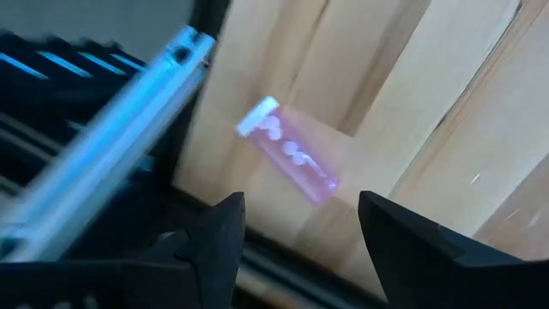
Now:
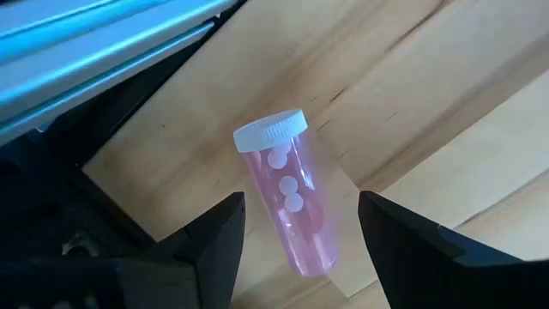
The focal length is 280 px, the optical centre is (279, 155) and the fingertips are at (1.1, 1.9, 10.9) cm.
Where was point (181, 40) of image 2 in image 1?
[185, 93]
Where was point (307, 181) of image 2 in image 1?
[301, 140]
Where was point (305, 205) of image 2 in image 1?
[306, 157]
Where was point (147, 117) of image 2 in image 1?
[198, 139]
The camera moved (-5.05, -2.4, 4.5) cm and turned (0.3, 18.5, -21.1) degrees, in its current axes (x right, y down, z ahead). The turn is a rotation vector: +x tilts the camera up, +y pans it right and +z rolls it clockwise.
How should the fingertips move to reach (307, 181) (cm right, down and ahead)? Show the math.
Same point in image 1: (301, 140)
Lens distortion: small
With the camera's turn undone = (301, 140) rotated by (-0.3, -18.5, 21.1) degrees = (215, 133)
Disparity in x = 215 - 307 = -92 px
Pixels from centre = 215 - 279 = -64 px
Depth = (focal length * move right - pixels from centre * move ahead) / disparity = (280 * (-5.05) - (-64) * 4.5) / (-92) = (-1414 - (-288)) / (-92) = -1126 / (-92) = 12.2 cm
Right of the camera = (x - centre x) * depth / focal length = (307 - 279) * 12.2 / 280 = 1.2 cm
Down from the camera = (y - centre y) * depth / focal length = (181 - 155) * 12.2 / 280 = 1.1 cm
From the fingertips = (right, down, depth) - fingertips = (1.2, 1.1, 12.2) - (1.1, 1.9, 10.9) = (0.1, -0.8, 1.3) cm
Between the fingers? maybe
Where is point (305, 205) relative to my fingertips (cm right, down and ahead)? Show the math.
Same point in image 1: (306, 157)
Lens distortion: small
With the camera's turn undone = (306, 157) rotated by (-0.3, -18.5, 21.1) degrees = (214, 151)
Disparity in x = 214 - 305 = -91 px
Pixels from centre = 214 - 279 = -65 px
Depth = (focal length * move right - pixels from centre * move ahead) / disparity = (280 * (-5.05) - (-65) * 4.5) / (-91) = (-1414 - (-292.5)) / (-91) = -1121.5 / (-91) = 12.3 cm
Right of the camera = (x - centre x) * depth / focal length = (305 - 279) * 12.3 / 280 = 1.1 cm
Down from the camera = (y - centre y) * depth / focal length = (205 - 155) * 12.3 / 280 = 2.2 cm
From the fingertips = (right, down, depth) - fingertips = (1.1, 2.2, 12.3) - (1.1, 1.9, 10.9) = (0.0, 0.3, 1.4) cm
Between the fingers? maybe
